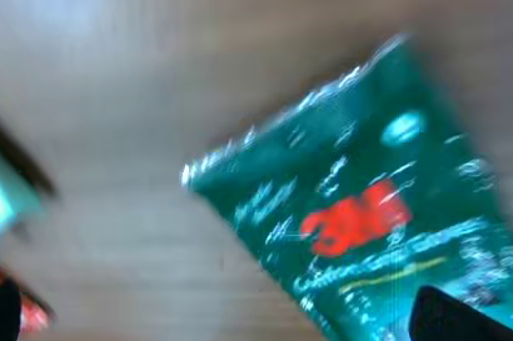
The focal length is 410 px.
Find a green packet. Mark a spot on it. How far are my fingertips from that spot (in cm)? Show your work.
Where the fingertips would meet: pixel (214, 304), depth ≈ 9.5 cm
Green packet: pixel (350, 187), depth ≈ 23.1 cm
Forward = object depth - fingertip depth = 23.1 - 9.5 = 13.6 cm
Right of the fingertips ≈ 7.7 cm
Down from the fingertips ≈ -1.7 cm
Straight-line distance = √(forward² + right² + down²) = √(13.6² + 7.7² + (-1.7)²) = 15.7 cm
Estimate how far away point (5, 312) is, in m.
0.089
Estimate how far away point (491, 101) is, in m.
0.207
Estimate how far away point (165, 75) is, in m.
0.249
